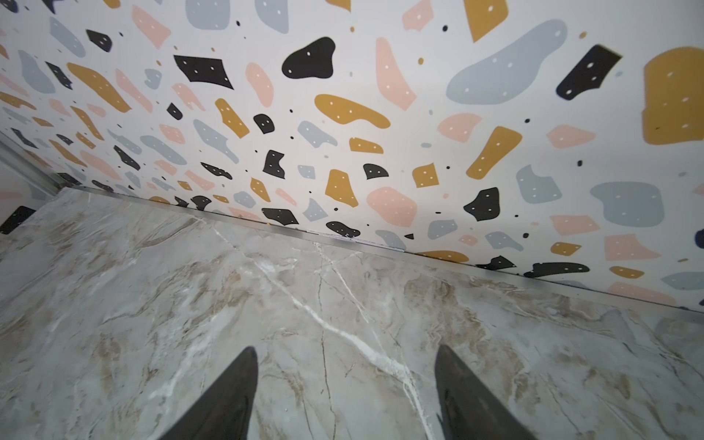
Guess how far the surface at [124, 164] is from the lens.
[1] 404.3 cm
[2] 39.4 cm
[3] 85.6 cm
[4] 186.0 cm
=> 2
Is the distance from the camera to the surface at [531, 172] greater than the distance to the surface at [143, 94]?
[1] Yes
[2] No
=> 2
Straight-line distance, the surface at [124, 164] to the surface at [531, 172]?
[1] 54.1 cm
[2] 25.4 cm
=> 1
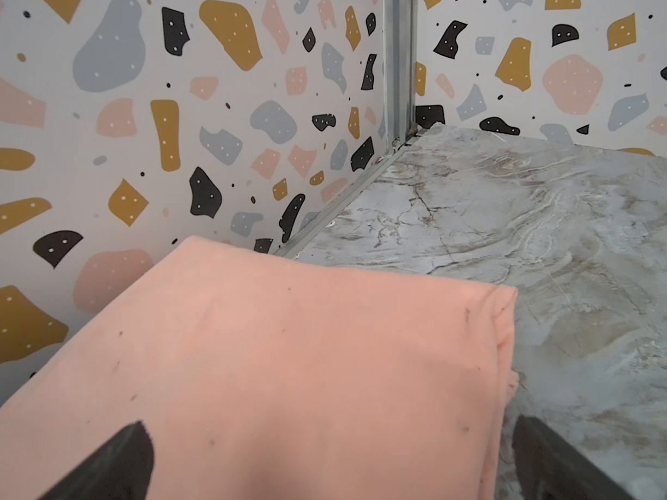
Guess how far the surface at [560, 375] is from the lens.
[1] 21.4 cm
[2] 39.0 cm
=> 1
Is the distance from the camera to the surface at [553, 335] greater than the distance to the surface at [379, 317]?
[1] Yes
[2] No
=> 1
Straight-line distance, the surface at [444, 383] to the surface at [560, 375]?
[1] 18.6 cm
[2] 10.1 cm
[3] 5.5 cm
=> 2
